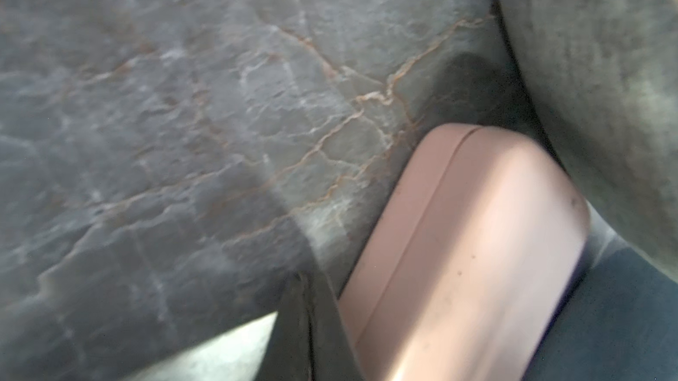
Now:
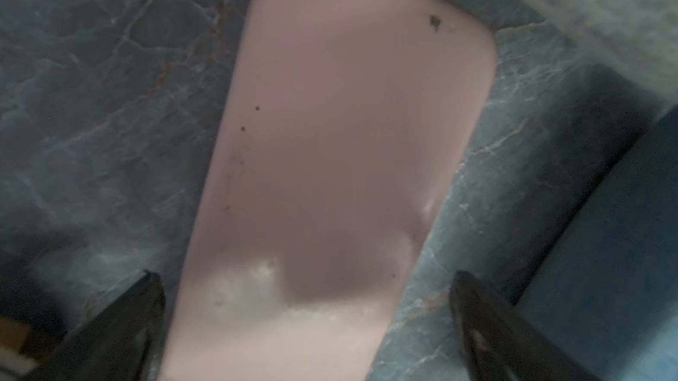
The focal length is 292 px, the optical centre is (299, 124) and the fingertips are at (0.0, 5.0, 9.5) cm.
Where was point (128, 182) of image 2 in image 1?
[265, 289]
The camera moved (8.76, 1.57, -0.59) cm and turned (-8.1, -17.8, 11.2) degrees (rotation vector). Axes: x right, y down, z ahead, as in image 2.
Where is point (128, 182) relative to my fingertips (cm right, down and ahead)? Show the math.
Same point in image 1: (265, 289)
Lens distortion: small
Corrected for the turn = (265, 289) rotated by (8.1, 17.8, -11.2) degrees = (383, 236)
Parallax in x = 383 - 128 = 255 px
Pixels from centre = 383 - 299 = 84 px
Depth = (focal length · move right - pixels from centre · move ahead) / parallax = (292 · 8.76 - 84 · (-0.59)) / 255 = (2557.92 - (-49.56)) / 255 = 2607.48 / 255 = 10.2 cm
Right of the camera = (x - centre x) · depth / focal length = (128 - 299) · 10.2 / 292 = -6.0 cm
Down from the camera = (y - centre y) · depth / focal length = (182 - 124) · 10.2 / 292 = 2.0 cm
Offset = (right, down, depth) - fingertips = (-6.0, 2.0, 10.2) - (0.0, 5.0, 9.5) = (-6.0, -3.0, 0.7) cm
Between the fingers? no
